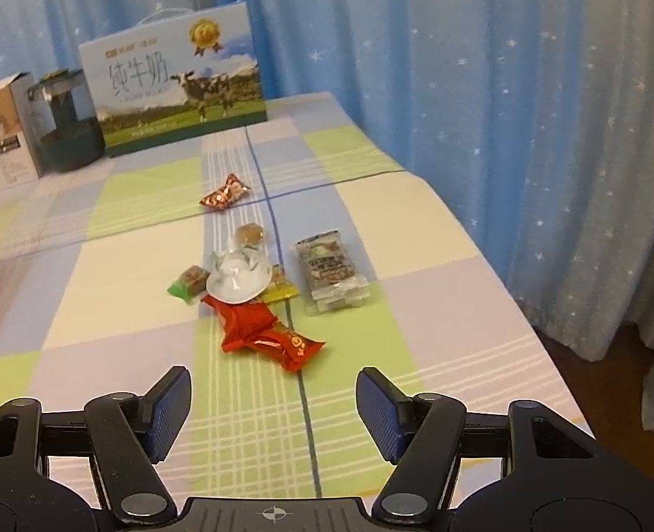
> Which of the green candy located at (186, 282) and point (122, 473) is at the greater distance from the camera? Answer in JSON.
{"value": "green candy located at (186, 282)"}
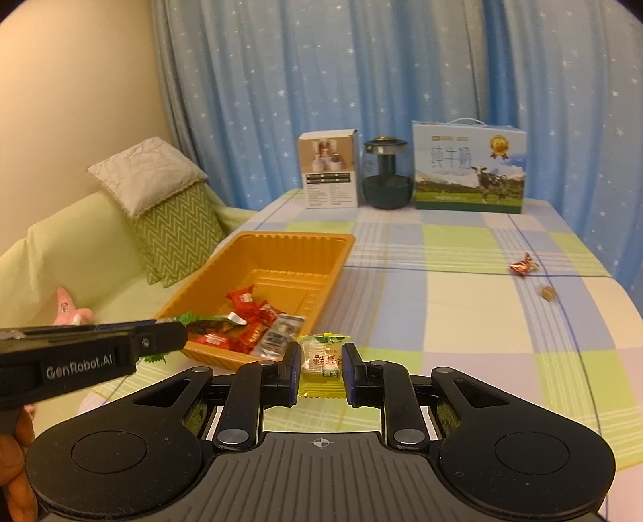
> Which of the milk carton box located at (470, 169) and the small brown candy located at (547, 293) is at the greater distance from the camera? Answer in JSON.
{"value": "milk carton box"}
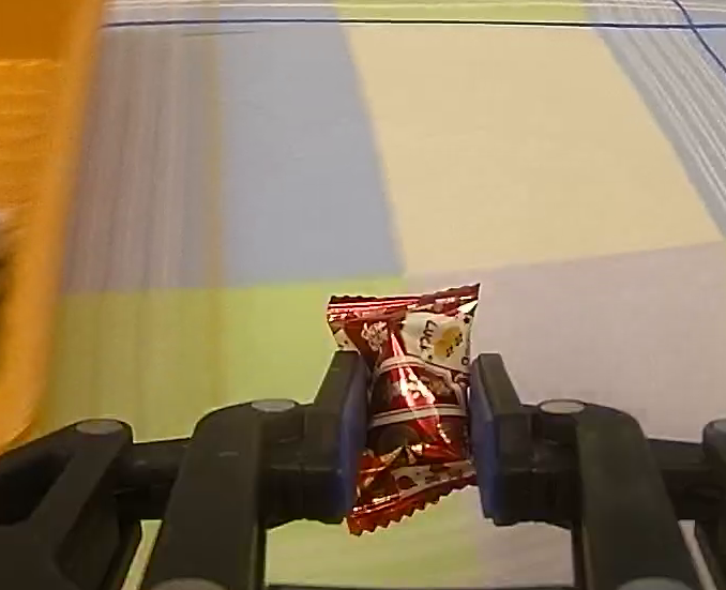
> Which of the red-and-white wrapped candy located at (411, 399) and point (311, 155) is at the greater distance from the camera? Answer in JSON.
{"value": "point (311, 155)"}
